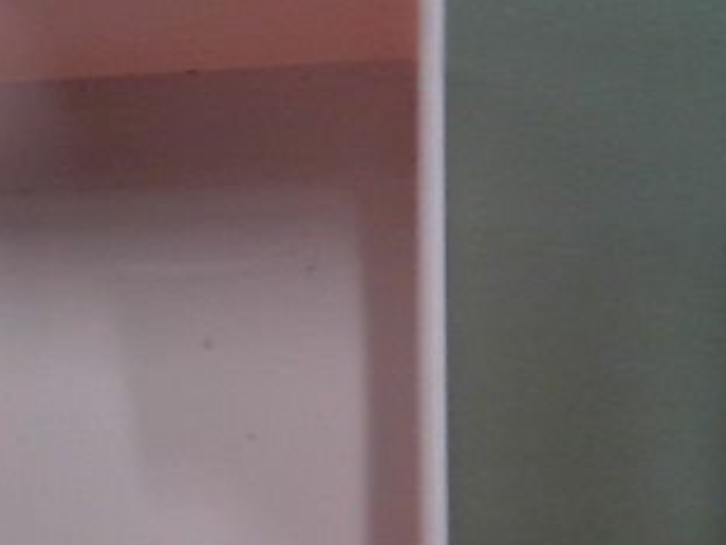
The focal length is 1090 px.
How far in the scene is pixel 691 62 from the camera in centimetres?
31.6

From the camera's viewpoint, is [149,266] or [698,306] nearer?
[698,306]

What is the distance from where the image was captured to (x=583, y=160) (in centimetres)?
31.9

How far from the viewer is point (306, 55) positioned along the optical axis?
324 millimetres

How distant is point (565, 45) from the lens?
322 mm

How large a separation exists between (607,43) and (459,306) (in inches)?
3.37

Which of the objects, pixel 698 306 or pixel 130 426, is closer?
pixel 698 306

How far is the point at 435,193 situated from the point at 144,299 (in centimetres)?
14.4

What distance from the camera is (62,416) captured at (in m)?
0.338

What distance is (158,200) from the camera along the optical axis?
1.102ft

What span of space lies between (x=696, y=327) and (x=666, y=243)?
25mm

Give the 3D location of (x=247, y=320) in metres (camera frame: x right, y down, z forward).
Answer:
(-0.035, 0.015, 0.329)

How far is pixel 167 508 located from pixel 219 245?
0.273ft

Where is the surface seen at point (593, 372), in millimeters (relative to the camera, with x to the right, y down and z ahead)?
(65, 29, 316)

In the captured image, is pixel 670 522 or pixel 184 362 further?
pixel 184 362

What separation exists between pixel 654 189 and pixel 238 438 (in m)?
0.141

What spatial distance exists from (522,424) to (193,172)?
0.125 metres

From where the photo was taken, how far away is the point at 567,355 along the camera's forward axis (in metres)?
0.317

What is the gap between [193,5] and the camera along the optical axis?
0.918 feet

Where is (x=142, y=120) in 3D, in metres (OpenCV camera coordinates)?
(-0.069, -0.048, 0.339)

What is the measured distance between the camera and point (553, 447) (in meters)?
0.316
